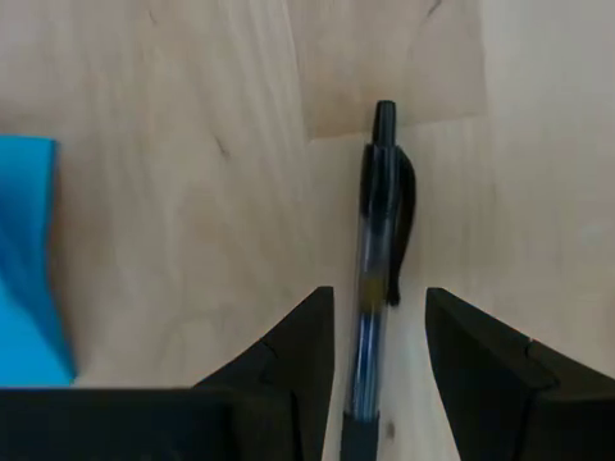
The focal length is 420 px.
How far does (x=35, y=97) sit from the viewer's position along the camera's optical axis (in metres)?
0.12

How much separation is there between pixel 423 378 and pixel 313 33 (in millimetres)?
102

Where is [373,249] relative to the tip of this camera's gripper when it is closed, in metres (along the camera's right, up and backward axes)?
(-0.001, 0.015, -0.004)

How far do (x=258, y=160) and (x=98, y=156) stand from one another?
44 millimetres

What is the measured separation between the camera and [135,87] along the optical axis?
0.11 m

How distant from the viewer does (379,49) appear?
10.5cm

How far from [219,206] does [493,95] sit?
7.9cm

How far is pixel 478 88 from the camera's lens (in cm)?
10.5

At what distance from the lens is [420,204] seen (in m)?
0.11

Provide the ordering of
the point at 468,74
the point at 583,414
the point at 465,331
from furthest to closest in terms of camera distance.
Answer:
1. the point at 468,74
2. the point at 465,331
3. the point at 583,414

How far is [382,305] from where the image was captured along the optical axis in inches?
4.55

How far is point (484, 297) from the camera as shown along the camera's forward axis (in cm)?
11.8

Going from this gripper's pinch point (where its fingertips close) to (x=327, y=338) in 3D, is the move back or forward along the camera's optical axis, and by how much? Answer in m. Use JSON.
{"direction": "back", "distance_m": 0.022}

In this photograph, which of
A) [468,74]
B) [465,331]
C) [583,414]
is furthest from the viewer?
[468,74]

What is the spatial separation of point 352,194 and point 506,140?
0.04 meters

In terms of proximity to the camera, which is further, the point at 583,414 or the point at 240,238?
the point at 240,238

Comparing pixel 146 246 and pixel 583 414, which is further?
pixel 146 246

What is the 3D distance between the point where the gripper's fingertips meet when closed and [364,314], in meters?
0.01

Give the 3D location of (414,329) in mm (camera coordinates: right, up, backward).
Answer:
(32, -29, -122)

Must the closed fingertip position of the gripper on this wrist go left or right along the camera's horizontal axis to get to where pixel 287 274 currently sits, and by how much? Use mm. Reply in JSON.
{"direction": "left", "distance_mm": 24}

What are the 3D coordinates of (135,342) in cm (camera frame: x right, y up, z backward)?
(-5.2, -3.4, -13.0)

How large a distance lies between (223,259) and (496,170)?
7.9 cm

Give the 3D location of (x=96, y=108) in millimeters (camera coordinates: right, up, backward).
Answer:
(-56, 32, -115)

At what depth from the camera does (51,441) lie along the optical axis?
3.9 cm

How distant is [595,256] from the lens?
4.41 inches

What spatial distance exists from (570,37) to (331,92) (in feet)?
0.20

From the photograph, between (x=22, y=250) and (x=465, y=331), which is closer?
(x=465, y=331)
